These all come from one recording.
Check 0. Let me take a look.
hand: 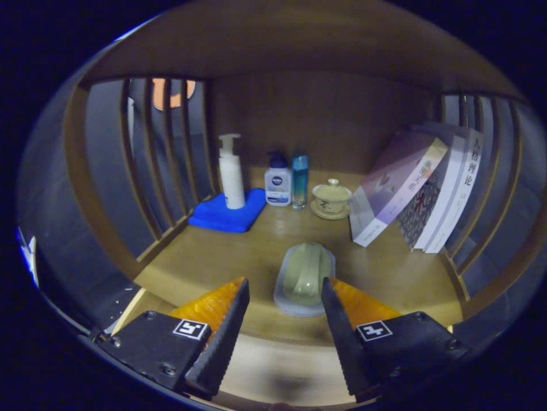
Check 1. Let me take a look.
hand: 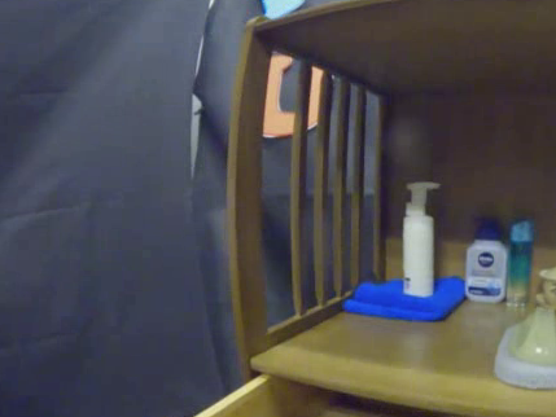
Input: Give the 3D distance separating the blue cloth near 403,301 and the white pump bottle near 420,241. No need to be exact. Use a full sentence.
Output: The actual distance between the blue cloth near 403,301 and the white pump bottle near 420,241 is close to 11cm.
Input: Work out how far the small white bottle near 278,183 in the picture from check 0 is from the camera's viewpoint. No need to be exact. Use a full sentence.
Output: The distance from the camera to the small white bottle near 278,183 in the picture from check 0 comes out to 39cm.
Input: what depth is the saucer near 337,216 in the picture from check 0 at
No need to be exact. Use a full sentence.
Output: From where the picture was taken, the saucer near 337,216 in the picture from check 0 is about 34cm away.
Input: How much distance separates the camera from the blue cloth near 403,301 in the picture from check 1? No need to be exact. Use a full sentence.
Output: The picture puts the blue cloth near 403,301 in the picture from check 1 at a depth of 50cm.
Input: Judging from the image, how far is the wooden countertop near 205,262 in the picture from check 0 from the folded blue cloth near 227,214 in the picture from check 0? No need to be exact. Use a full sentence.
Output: A straight line from the wooden countertop near 205,262 in the picture from check 0 to the folded blue cloth near 227,214 in the picture from check 0 would be 13cm long.
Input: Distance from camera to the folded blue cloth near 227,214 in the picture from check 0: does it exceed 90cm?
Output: No.
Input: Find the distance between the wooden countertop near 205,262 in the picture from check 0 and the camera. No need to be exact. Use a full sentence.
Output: The distance between the lens and the wooden countertop near 205,262 in the picture from check 0 is 27cm.
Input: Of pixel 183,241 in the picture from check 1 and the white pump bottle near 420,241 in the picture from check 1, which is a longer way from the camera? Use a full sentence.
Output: Measured from the camera, the farther of pixel 183,241 in the picture from check 1 and the white pump bottle near 420,241 in the picture from check 1 is pixel 183,241 in the picture from check 1.
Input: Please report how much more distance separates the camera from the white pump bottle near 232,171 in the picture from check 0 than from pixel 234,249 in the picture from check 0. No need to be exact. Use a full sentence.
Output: Subtracting the depth of pixel 234,249 in the picture from check 0 from that of the white pump bottle near 232,171 in the picture from check 0 gives 8cm.
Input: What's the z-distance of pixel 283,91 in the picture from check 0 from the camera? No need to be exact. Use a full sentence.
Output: Seen from the camera, pixel 283,91 in the picture from check 0 lies at a depth of 31cm.
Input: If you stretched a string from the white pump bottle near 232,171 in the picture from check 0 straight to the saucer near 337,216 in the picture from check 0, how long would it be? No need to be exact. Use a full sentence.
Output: The distance from the white pump bottle near 232,171 in the picture from check 0 to the saucer near 337,216 in the picture from check 0 is 24cm.
